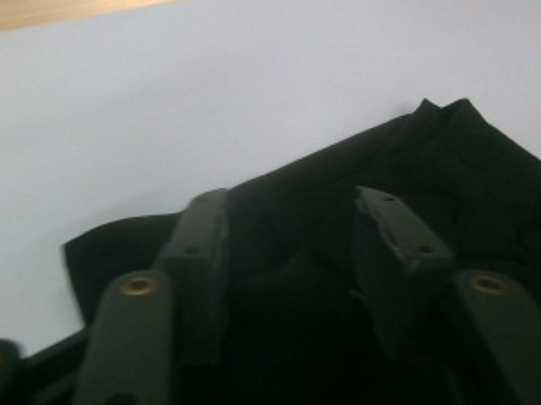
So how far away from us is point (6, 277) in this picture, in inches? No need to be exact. Roughly 4 inches from the viewpoint.
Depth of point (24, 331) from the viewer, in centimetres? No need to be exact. Depth: 11 centimetres.
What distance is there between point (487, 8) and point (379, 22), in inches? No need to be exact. It comes to 3 inches.
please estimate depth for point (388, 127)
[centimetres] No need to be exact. Maybe 17 centimetres.
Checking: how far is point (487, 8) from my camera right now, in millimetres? I'd say 240 millimetres.
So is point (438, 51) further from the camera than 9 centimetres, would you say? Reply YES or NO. YES
